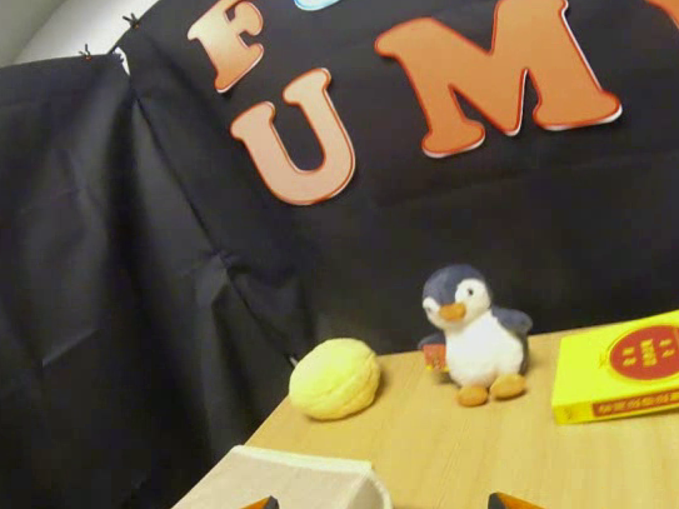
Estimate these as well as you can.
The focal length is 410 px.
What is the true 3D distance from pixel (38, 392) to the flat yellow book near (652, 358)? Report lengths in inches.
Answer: Approx. 43.2 inches
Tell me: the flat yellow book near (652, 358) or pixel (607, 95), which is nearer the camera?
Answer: The flat yellow book near (652, 358)
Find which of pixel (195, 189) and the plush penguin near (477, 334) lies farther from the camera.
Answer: Pixel (195, 189)
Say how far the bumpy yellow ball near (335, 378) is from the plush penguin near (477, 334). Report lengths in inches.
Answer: Approx. 9.4 inches
